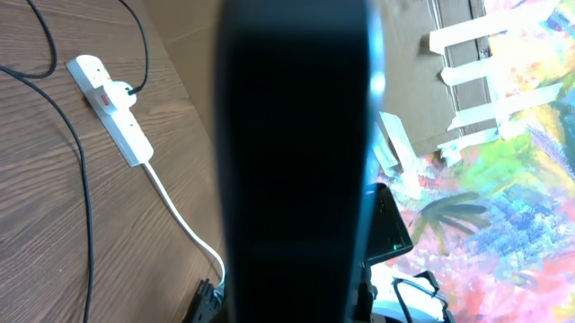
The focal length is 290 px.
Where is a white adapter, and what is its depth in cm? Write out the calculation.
Position in the image: (110, 100)
Edges: (99, 117), (135, 94)
Span in pixels = √((135 - 99)² + (117 - 94)²) = 43 px
Real span ≈ 7.1 cm
Distance from the camera = focal length · real span / span in pixels = 290 · 7.1 / 43 = 47.9 cm
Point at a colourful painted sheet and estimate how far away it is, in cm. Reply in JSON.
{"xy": [490, 219], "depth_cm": 102.8}
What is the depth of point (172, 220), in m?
0.610
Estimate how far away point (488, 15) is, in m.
0.791
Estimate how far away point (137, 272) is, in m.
0.477
